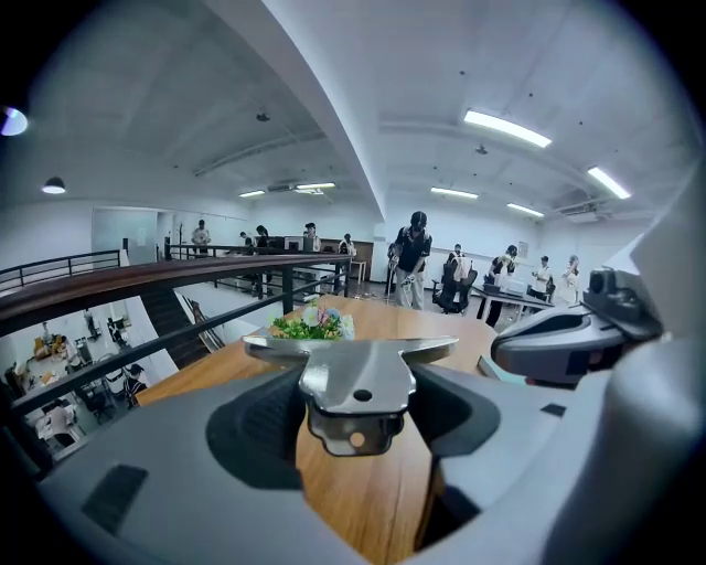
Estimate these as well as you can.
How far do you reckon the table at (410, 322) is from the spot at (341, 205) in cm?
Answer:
About 486 cm.
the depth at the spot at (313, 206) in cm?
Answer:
About 490 cm.
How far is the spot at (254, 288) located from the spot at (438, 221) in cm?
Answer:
About 500 cm.
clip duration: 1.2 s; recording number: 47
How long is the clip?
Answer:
1.2 s
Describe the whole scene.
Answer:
A wide-angle view shows a large indoor room with white walls, ceiling lights and several people standing around. In front is a wooden tabletop with some flowers near its far end, and grey gripper parts fill the bottom of the view. On the left, a dark railing overlooks a lower level with more equipment and people.
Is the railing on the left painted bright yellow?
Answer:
No, it's dark.
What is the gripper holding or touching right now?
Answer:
The gripper doesn't appear to be holding anything.
